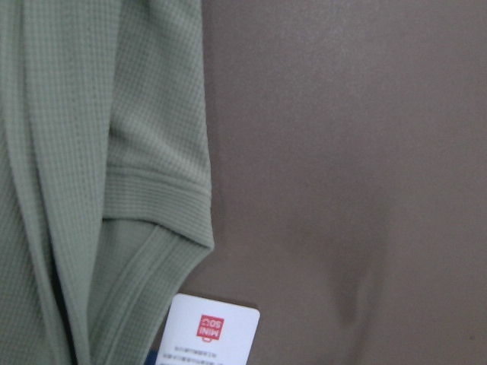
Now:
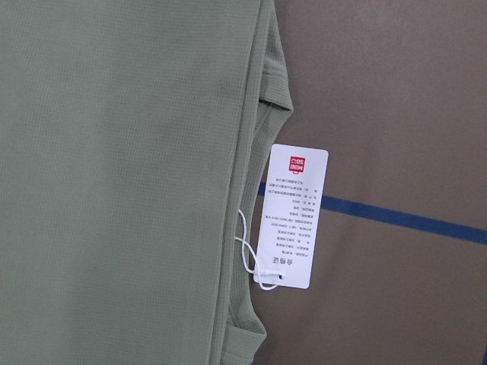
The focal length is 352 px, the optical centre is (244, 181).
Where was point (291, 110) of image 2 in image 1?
[209, 248]
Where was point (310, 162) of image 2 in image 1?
[230, 325]
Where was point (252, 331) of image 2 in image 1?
out of view
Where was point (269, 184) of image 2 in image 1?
[163, 354]
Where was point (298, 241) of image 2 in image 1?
out of view
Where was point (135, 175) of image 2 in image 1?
out of view
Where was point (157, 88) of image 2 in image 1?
out of view
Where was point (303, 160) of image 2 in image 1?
[220, 321]
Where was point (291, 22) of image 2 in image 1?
[228, 106]
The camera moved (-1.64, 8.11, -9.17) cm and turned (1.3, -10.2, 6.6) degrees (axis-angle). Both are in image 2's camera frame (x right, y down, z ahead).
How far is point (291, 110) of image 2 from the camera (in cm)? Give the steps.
In image 1: (209, 248)
Lens distortion: small
Without the rotation = (209, 248) rotated by (-1.3, 10.2, -6.6) degrees = (280, 256)
Disparity in y = 256 - 110 = 146 px
Pixels from centre = 256 - 181 = 75 px
Depth = (focal length * move down - pixels from centre * move ahead) / disparity = (352 * 8.11 - 75 * (-9.17)) / 146 = (2854.72 - (-687.75)) / 146 = 3542.47 / 146 = 24.3 cm
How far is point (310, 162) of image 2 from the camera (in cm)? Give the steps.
In image 1: (230, 325)
Lens distortion: small
Without the rotation = (230, 325) rotated by (-1.3, 10.2, -6.6) degrees = (311, 333)
Disparity in y = 333 - 162 = 171 px
Pixels from centre = 333 - 181 = 152 px
Depth = (focal length * move down - pixels from centre * move ahead) / disparity = (352 * 8.11 - 152 * (-9.17)) / 171 = (2854.72 - (-1393.84)) / 171 = 4248.56 / 171 = 24.8 cm
